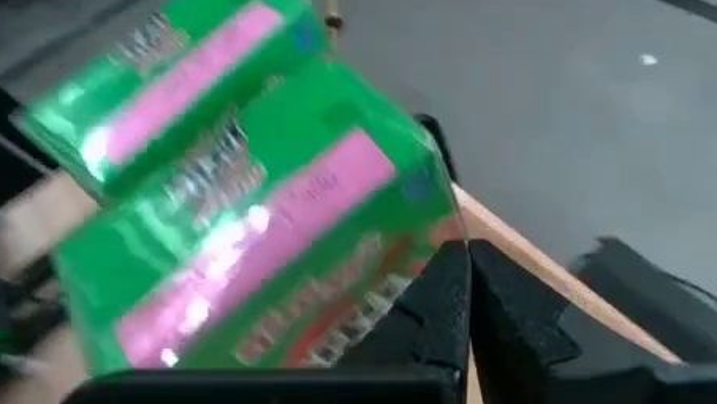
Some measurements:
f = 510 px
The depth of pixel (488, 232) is twenty-three centimetres.
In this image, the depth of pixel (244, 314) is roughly nine centimetres.
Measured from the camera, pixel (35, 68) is two hundred forty-three centimetres away.
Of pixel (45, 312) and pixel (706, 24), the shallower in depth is pixel (45, 312).
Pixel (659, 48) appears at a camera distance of one hundred forty-nine centimetres.
